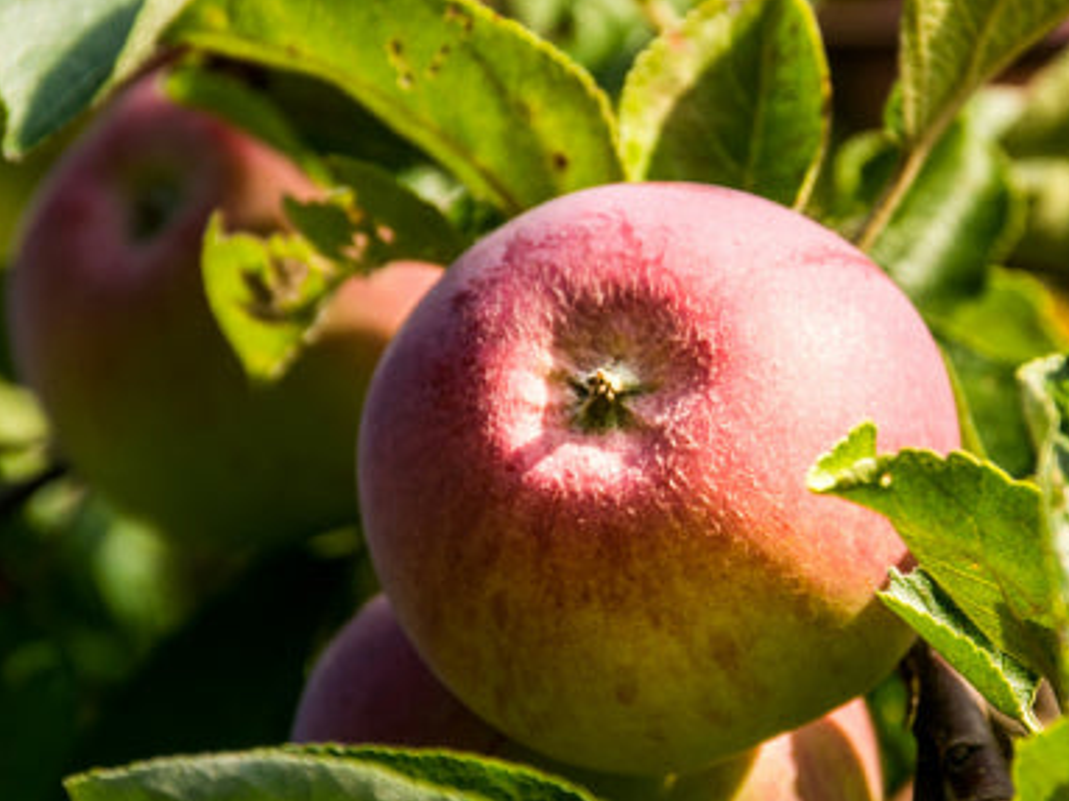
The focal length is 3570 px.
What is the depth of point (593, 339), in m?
0.476
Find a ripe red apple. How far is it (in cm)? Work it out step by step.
Position in the image: (648, 475)
Opposite edges: (548, 749), (743, 196)
Apparent span = √((743 - 548)² + (749 - 196)²) = 586 px
Actual span ≈ 7.8 cm
Distance = focal length · actual span / apparent span = 3570 · 7.8 / 586 = 47.5 cm
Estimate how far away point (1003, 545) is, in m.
0.438
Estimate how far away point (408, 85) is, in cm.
51.1
